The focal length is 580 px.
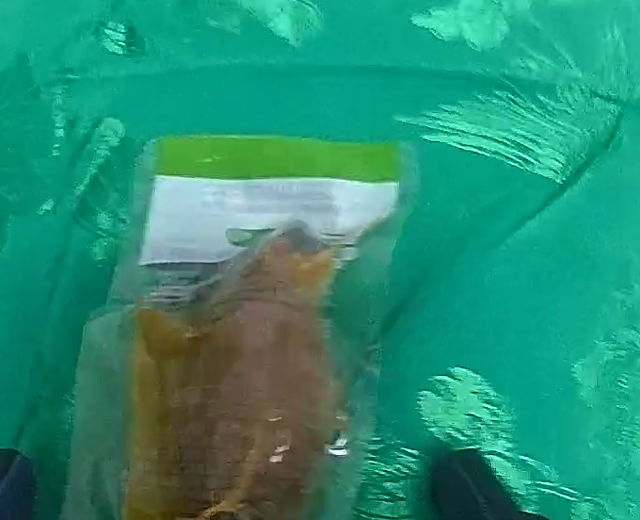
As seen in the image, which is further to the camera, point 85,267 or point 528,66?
point 528,66

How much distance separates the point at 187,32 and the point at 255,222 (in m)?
0.07

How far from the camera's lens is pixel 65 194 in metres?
0.14

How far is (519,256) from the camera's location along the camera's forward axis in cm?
13.9

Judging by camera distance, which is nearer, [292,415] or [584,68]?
[292,415]

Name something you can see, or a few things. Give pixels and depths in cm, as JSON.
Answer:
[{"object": "green-topped snack pouch", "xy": [230, 392], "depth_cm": 10.1}]

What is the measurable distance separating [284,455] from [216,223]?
0.06 metres

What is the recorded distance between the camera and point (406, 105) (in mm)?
157

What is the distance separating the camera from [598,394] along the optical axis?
0.413 feet

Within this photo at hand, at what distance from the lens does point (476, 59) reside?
165mm

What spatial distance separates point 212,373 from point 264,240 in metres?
0.04

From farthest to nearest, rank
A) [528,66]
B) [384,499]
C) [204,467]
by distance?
[528,66], [384,499], [204,467]

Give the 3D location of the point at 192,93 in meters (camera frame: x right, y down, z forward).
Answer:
(-0.035, -0.048, 0.158)

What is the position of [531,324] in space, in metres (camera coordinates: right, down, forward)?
(0.051, 0.015, 0.133)

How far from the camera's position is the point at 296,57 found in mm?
164

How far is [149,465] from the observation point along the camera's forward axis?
9.6cm

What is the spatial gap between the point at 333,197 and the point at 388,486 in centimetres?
7.0

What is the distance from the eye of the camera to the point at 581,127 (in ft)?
0.51
